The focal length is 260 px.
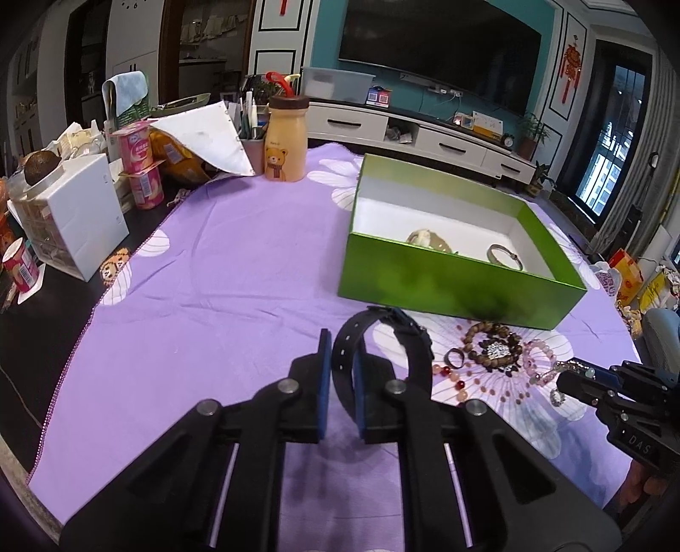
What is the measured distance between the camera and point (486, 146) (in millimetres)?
1657

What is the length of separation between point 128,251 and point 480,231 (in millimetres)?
503

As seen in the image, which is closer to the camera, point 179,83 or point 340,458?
point 340,458

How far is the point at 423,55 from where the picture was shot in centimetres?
141.1

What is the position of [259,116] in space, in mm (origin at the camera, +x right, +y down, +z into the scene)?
(-148, -279, 403)

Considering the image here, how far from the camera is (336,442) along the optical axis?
147 mm

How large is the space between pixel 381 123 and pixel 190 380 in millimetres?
1866

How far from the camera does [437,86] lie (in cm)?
160.5

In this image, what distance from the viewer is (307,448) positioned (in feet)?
0.462

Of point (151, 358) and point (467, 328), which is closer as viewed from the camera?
point (151, 358)

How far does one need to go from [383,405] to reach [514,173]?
8.032 feet

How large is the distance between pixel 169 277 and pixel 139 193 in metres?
0.179

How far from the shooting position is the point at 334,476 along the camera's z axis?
0.128 m

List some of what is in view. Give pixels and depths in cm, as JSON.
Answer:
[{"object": "black watch", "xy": [383, 340], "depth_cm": 21.2}, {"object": "tabletop", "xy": [238, 272], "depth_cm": 24.4}, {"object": "green box", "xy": [459, 280], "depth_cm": 20.7}]

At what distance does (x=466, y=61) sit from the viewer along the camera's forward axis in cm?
138.7

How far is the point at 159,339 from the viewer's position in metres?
0.175

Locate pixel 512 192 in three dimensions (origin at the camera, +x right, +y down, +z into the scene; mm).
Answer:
(1592, -714, 1950)

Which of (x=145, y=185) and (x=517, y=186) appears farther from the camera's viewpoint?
(x=517, y=186)
